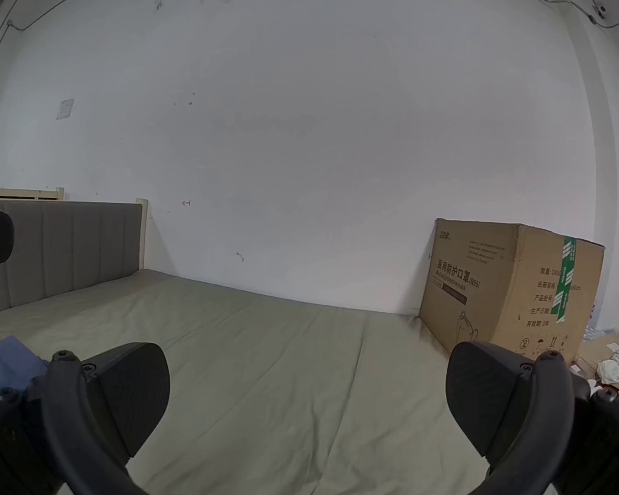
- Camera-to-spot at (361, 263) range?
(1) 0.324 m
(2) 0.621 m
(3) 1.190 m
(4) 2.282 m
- 3
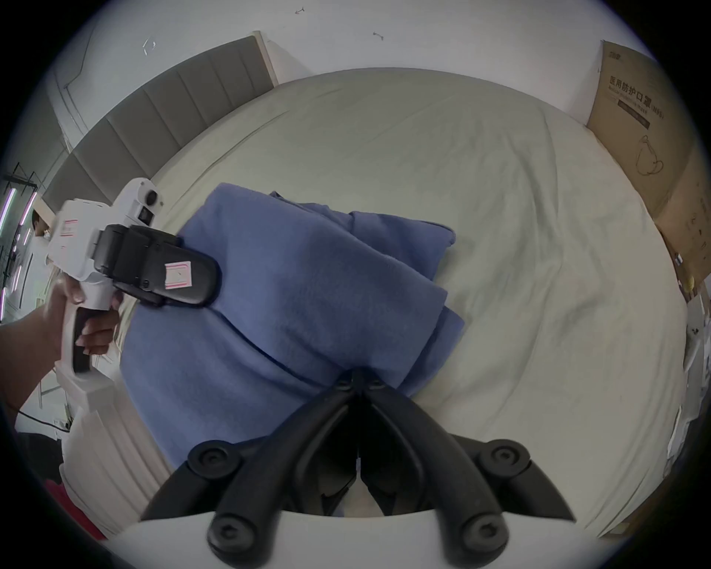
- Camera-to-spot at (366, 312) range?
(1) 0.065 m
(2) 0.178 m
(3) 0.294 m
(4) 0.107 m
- 4
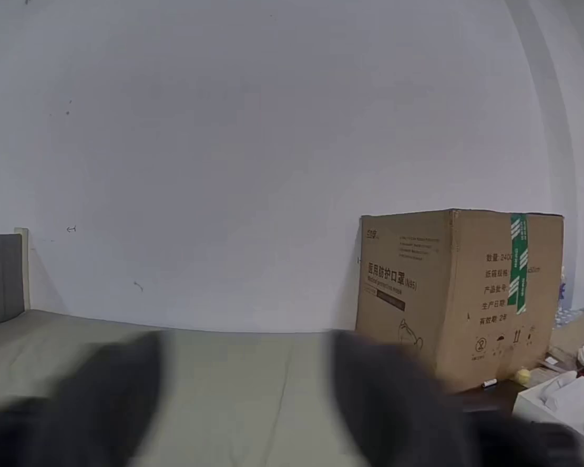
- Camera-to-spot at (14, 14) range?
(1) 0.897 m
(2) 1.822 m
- 1
